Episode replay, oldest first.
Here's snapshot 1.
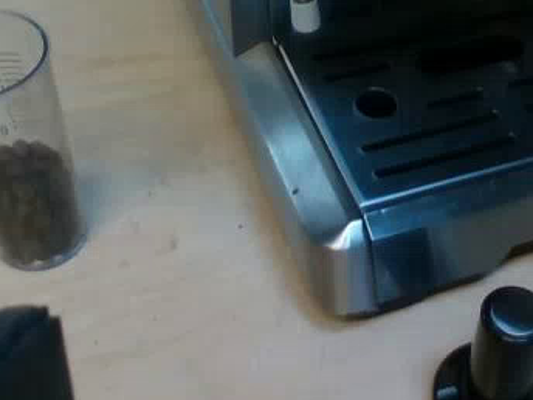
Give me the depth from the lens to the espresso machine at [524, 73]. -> Seen from the camera, the espresso machine at [524, 73] lies at a depth of 42.7 cm.
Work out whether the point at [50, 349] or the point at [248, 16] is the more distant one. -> Measured from the camera, the farther of the point at [50, 349] and the point at [248, 16] is the point at [248, 16].
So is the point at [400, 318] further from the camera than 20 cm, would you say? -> yes
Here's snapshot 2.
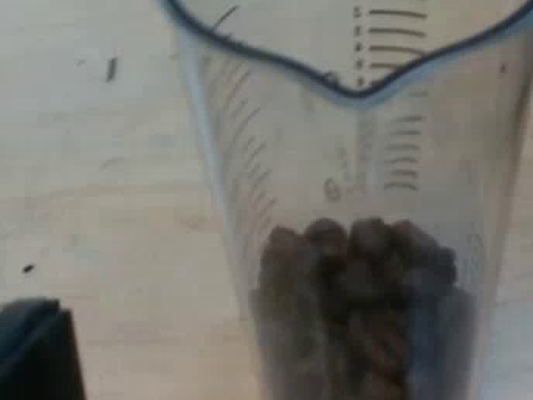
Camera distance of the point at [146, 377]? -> The camera is separated from the point at [146, 377] by 21.4 cm.
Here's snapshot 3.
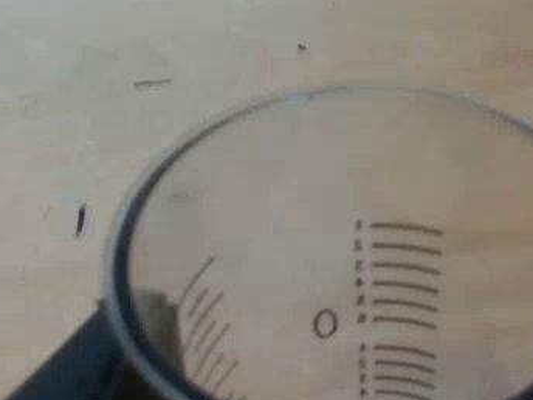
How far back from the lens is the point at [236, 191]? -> The point at [236, 191] is at a depth of 12.1 cm.
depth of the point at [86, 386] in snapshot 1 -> Seen from the camera, the point at [86, 386] in snapshot 1 lies at a depth of 39.7 cm.
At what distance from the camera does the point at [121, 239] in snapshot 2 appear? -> The camera depth at the point at [121, 239] in snapshot 2 is 24.6 cm.
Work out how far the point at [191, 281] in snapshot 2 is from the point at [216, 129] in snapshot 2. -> Measured in 3D, the distance from the point at [191, 281] in snapshot 2 to the point at [216, 129] in snapshot 2 is 11.0 cm.
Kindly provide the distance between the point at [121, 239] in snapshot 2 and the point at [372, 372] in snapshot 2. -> The real-world distance between the point at [121, 239] in snapshot 2 and the point at [372, 372] in snapshot 2 is approximately 11.0 cm.
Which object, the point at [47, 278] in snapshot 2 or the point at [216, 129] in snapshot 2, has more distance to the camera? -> For the point at [47, 278] in snapshot 2 versus the point at [216, 129] in snapshot 2, the deeper object is the point at [47, 278] in snapshot 2.
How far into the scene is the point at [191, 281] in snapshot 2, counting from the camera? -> The range from the camera to the point at [191, 281] in snapshot 2 is 23.3 cm.
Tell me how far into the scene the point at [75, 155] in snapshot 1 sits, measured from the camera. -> The depth of the point at [75, 155] in snapshot 1 is 48.0 cm.
